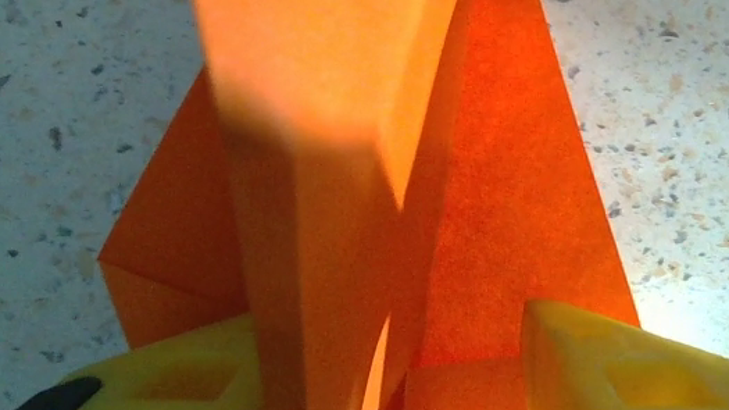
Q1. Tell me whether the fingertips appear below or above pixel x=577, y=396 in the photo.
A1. above

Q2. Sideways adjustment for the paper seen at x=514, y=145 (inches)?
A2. right: 0.7 inches

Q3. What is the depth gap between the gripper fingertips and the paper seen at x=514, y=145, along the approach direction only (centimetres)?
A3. 3.0 centimetres

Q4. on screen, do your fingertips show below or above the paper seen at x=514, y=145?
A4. below

